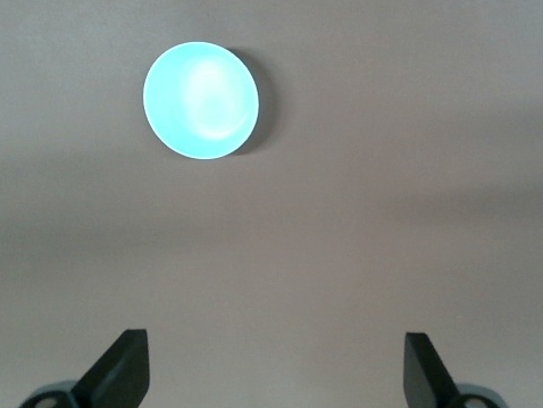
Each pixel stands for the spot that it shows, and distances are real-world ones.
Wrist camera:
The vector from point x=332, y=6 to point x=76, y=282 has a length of 18.4in.
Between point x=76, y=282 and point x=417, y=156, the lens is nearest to point x=417, y=156.
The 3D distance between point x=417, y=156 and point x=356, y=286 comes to 7.0in.
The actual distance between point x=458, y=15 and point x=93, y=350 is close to 24.5in.
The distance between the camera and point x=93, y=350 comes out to 24.9in.
